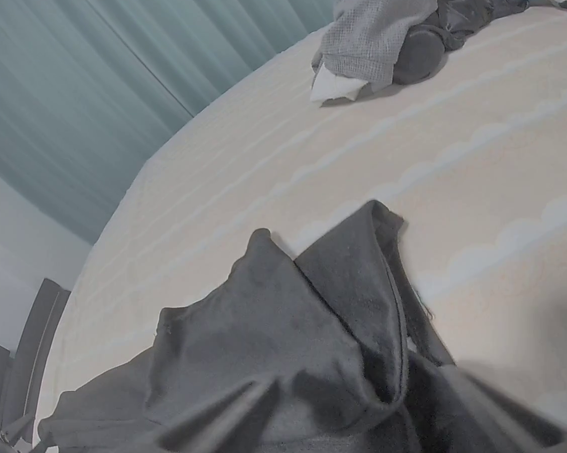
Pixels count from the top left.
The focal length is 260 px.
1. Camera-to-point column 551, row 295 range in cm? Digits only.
6.8
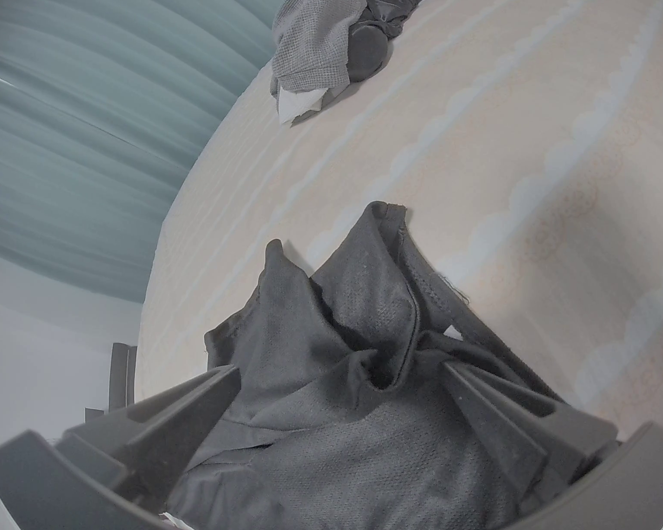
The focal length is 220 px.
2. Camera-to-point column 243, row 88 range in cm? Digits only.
101.0
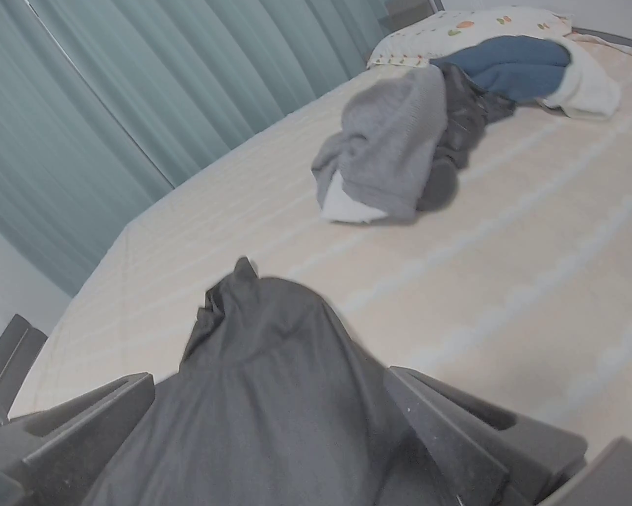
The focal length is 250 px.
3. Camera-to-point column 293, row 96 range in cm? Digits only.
122.9
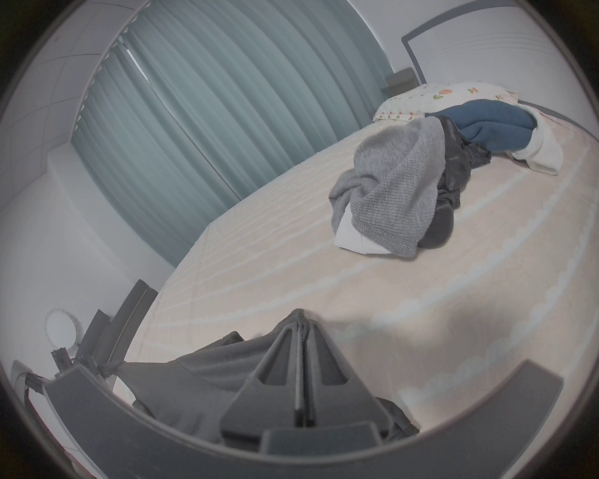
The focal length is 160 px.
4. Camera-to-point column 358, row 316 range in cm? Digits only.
15.8
